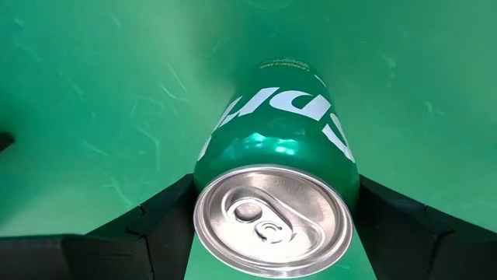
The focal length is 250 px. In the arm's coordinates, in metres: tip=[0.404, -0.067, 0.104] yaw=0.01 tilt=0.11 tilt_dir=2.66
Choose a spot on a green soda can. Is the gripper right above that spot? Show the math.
Green soda can: at (272, 140)
Where the gripper would land: (274, 186)
Gap right in the picture ≈ -0.002 m
Gap up in the picture ≈ 0.029 m
Picture right, in the arm's axes = (cos(yaw), sin(yaw)) = (cos(0.01), sin(0.01)) = (1.000, 0.010)
Picture up, in the arm's axes = (-sin(yaw), cos(yaw)) = (-0.010, 1.000)
Move = gap right × picture right + gap up × picture up = -0.002 × (1.000, 0.010) + 0.029 × (-0.010, 1.000) = (-0.002, 0.029) m
New position = tip + move = (0.404, -0.067) + (-0.002, 0.029) = (0.402, -0.038) m
Distance to move = √((-0.002)² + 0.029²) = 0.029 m
Lined up (within 0.02 m)? 0.029 ≥ 0.02, so no
